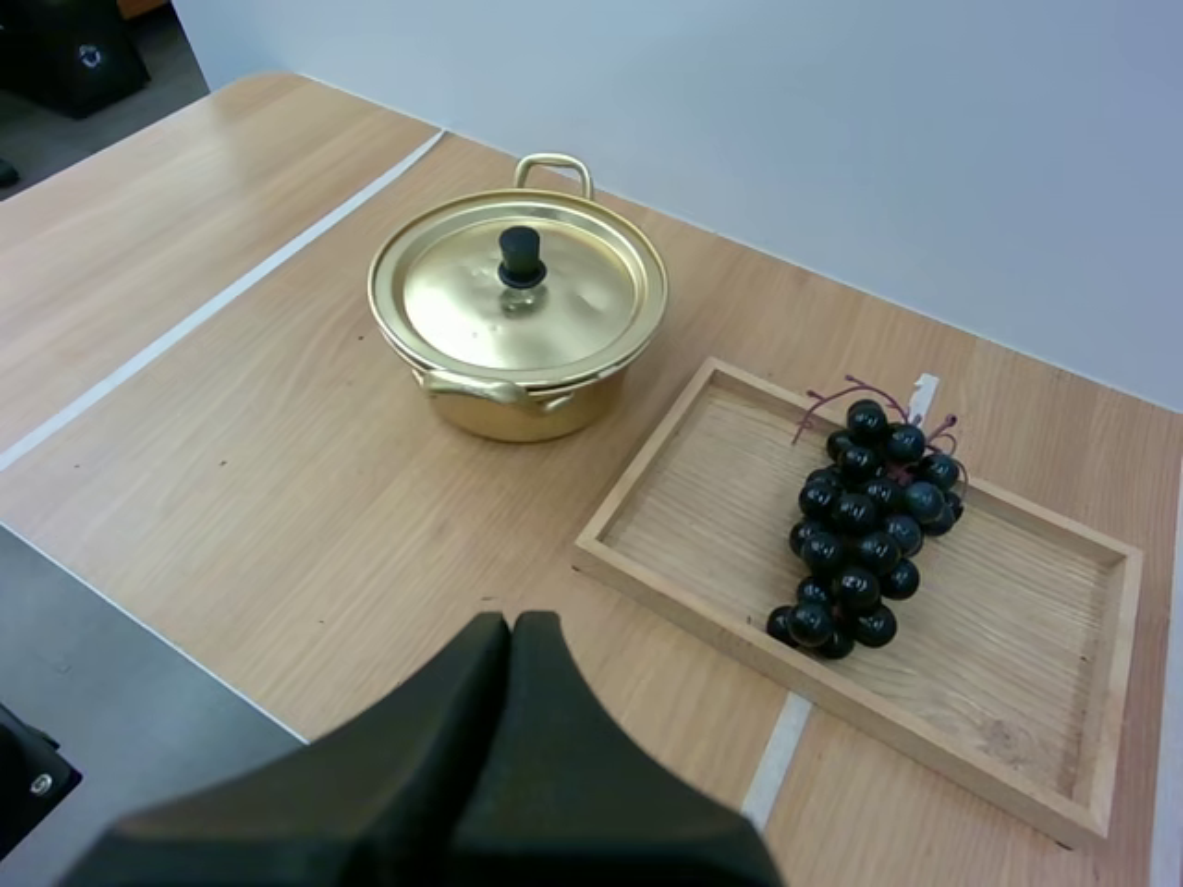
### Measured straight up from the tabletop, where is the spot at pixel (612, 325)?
Its height is 2.7 inches.

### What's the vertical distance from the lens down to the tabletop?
The camera is at 13.6 inches.

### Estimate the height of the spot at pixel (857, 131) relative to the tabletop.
Its height is 4.3 inches.

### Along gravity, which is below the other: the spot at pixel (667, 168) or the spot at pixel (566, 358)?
The spot at pixel (667, 168) is lower.

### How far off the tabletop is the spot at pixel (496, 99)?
It's 1.8 inches up.

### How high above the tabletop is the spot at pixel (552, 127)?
It's 1.5 inches up.

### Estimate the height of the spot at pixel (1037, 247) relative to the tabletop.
It's 3.0 inches up.

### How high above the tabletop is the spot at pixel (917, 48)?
It's 6.5 inches up.

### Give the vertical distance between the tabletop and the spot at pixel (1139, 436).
Its height is 0.0 inches.

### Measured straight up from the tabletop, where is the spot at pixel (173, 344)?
Its height is 0.0 inches.

